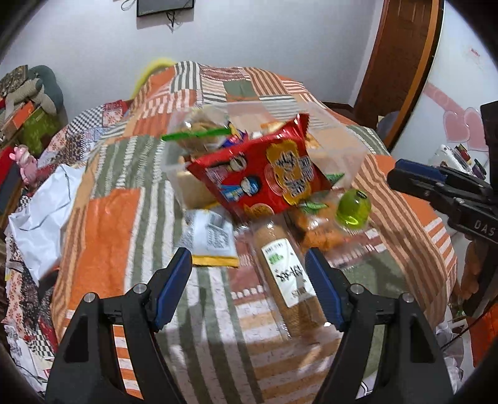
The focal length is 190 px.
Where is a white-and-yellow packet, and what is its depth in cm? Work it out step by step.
Location: (212, 238)
Edges: (209, 266), (212, 210)
Size in pixels = sqrt((212 - 209)**2 + (266 - 210)**2) = 56 px
True size ~ 5.8 cm
Distance = focal length * true size / size in pixels = 190 * 5.8 / 56 = 19.7 cm
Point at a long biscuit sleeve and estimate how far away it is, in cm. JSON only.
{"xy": [289, 273], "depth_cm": 14.2}
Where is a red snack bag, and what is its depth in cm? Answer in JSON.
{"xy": [265, 174], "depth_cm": 17.2}
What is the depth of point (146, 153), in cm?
27.8
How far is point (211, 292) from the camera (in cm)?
16.1
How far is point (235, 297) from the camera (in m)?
0.16
